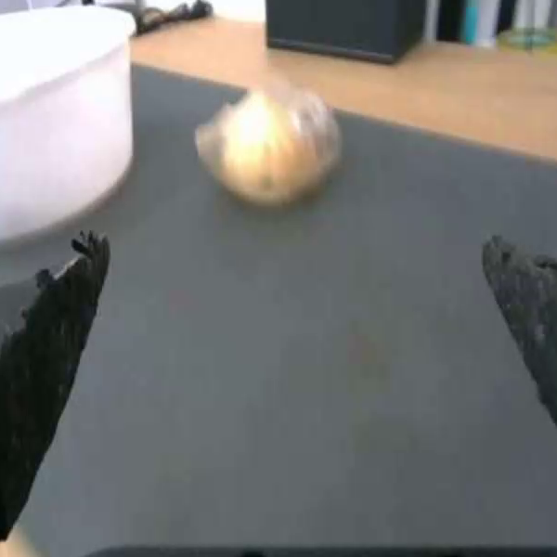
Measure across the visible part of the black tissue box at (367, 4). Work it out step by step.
Real size ≈ 22.5 cm
Edge pixels: (266, 6), (426, 3)
Size in the image = √((426 - 266)² + (6 - 3)²) = 160 px
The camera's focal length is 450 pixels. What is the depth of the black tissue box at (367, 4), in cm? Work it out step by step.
Distance from the camera = focal length · real size / size in the image = 450 · 22.5 / 160 = 63.3 cm
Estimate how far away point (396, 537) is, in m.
0.191
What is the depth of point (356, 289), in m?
0.296
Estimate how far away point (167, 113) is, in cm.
53.0
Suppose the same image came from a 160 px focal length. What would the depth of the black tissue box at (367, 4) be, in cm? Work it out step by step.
Distance from the camera = focal length · real size / size in the image = 160 · 22.5 / 160 = 22.5 cm
